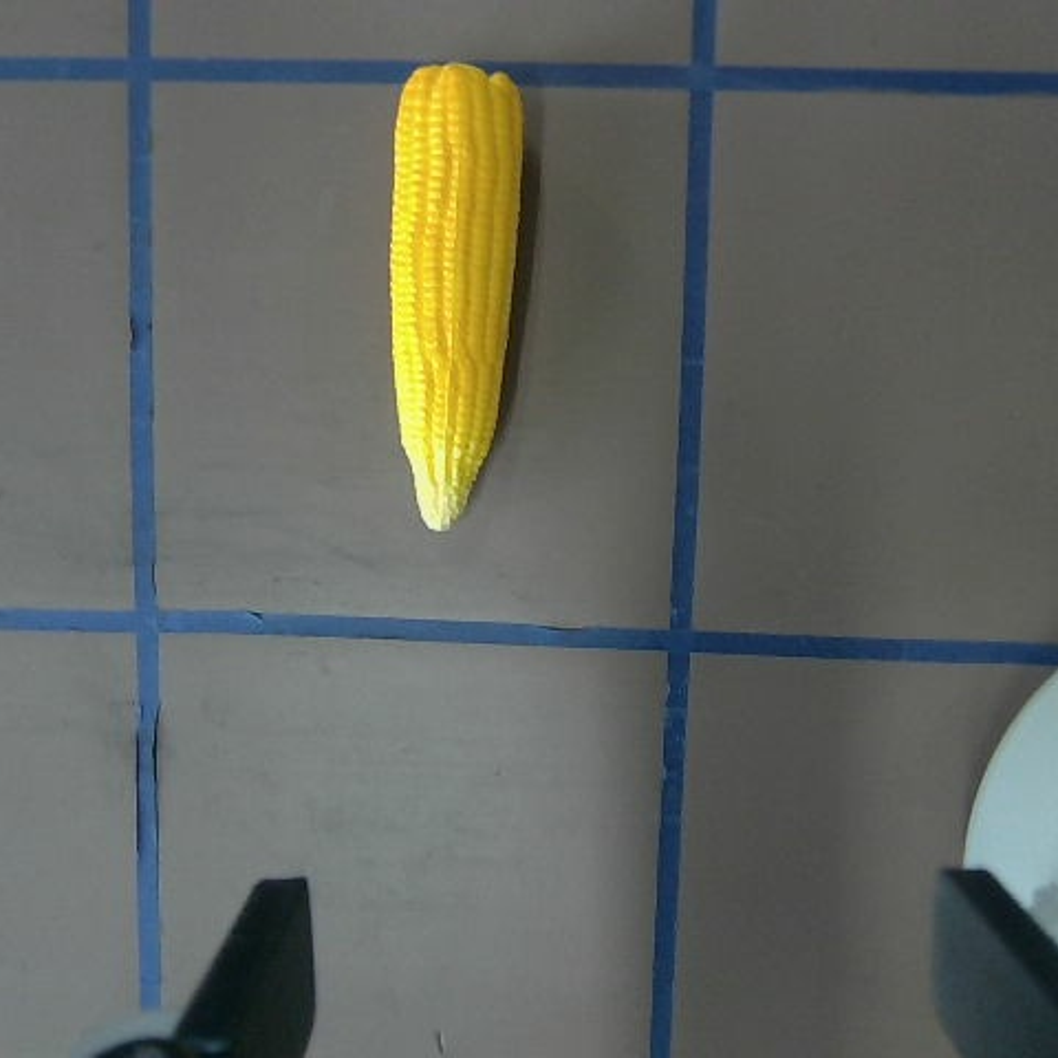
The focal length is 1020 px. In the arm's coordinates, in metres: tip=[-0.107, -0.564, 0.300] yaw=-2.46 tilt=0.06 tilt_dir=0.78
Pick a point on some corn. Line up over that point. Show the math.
Corn: pixel (457, 115)
Spot straight below the gripper: (599, 586)
Gap right in the picture ≈ -0.054 m
Gap up in the picture ≈ 0.193 m
Picture right, in the arm's axes = (cos(yaw), sin(yaw)) = (cos(-2.46), sin(-2.46)) = (-0.777, -0.630)
Picture up, in the arm's axes = (-sin(yaw), cos(yaw)) = (0.630, -0.777)
Move = gap right × picture right + gap up × picture up = -0.054 × (-0.777, -0.630) + 0.193 × (0.630, -0.777) = (0.164, -0.116) m
Target = tip + move = (-0.107, -0.564) + (0.164, -0.116) = (0.057, -0.680) m
Length of the move = √(0.164² + (-0.116)²) = 0.201 m
Lined up before the move (within 0.02 m)? 0.201 ≥ 0.02, so no
